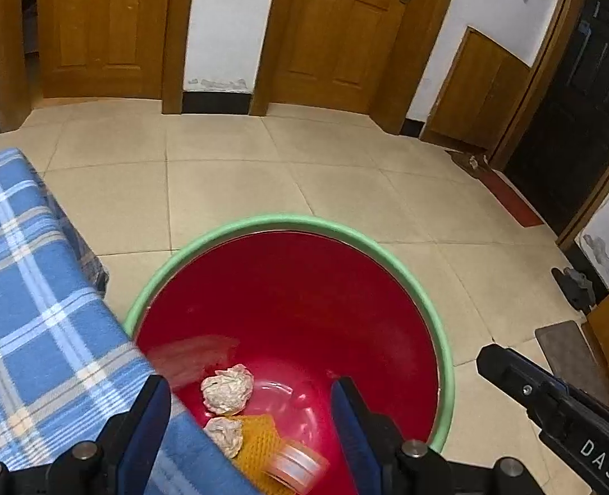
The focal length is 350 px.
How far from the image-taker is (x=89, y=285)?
0.179m

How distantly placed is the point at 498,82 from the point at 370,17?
0.974m

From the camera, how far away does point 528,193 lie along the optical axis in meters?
2.164

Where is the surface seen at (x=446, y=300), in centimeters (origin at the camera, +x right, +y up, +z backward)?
(49.2, -16.7, -110.9)

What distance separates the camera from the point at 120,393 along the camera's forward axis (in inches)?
5.48

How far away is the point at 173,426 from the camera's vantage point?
0.448ft

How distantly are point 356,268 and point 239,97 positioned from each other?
1.591 metres

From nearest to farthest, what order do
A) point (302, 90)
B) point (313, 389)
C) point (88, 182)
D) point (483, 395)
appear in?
point (313, 389)
point (483, 395)
point (88, 182)
point (302, 90)

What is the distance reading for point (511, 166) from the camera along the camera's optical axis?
229.4 centimetres

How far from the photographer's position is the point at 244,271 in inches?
12.30

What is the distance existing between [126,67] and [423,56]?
1.656 m

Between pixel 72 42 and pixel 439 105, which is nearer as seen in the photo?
pixel 72 42

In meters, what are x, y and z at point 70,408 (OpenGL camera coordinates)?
(-0.111, -0.075, -0.124)

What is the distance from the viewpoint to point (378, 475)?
0.066 m

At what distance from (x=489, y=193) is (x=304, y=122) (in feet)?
3.988

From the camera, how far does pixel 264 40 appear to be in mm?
1459

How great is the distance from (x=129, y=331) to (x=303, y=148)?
149.2 cm

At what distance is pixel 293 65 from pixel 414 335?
6.247ft

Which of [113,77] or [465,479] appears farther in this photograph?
[113,77]

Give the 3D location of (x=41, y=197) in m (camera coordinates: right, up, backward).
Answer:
(-0.212, 0.049, -0.222)

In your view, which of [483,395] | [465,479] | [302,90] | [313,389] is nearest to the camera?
[465,479]

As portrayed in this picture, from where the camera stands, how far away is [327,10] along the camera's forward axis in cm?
160.9

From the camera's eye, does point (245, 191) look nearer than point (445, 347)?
No
